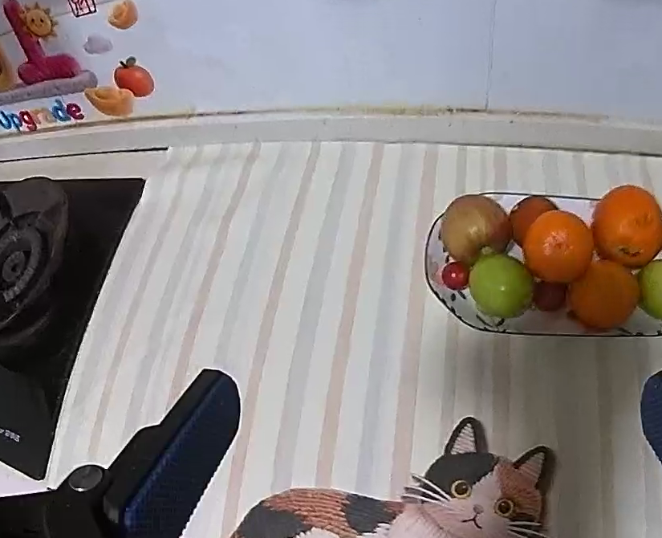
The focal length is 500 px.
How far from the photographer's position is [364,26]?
0.46m

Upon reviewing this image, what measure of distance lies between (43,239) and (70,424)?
0.807 ft

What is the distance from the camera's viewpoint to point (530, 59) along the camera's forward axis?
447 mm

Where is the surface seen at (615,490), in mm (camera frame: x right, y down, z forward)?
(225, 192, 330)

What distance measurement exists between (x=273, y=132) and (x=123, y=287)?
0.26m

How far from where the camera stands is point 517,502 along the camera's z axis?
348 millimetres

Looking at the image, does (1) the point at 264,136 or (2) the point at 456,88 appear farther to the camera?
(1) the point at 264,136

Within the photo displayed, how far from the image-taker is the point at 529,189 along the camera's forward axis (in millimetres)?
505

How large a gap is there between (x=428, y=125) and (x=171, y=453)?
518 millimetres

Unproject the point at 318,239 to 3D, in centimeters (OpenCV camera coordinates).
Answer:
(-1.4, -3.1, 52.3)

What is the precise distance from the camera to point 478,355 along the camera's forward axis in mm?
422

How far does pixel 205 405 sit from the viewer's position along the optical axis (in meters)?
0.10

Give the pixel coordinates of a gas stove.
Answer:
(6, 271)

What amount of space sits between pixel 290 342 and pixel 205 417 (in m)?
0.37

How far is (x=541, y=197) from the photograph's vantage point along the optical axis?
1.418ft

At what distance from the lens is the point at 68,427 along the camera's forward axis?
46.1 centimetres

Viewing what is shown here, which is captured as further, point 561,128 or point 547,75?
point 561,128

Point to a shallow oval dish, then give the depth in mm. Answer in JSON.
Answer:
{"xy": [563, 331], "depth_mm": 396}

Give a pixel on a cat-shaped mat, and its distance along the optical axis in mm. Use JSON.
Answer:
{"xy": [403, 535], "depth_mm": 355}

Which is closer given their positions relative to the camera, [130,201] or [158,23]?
[158,23]
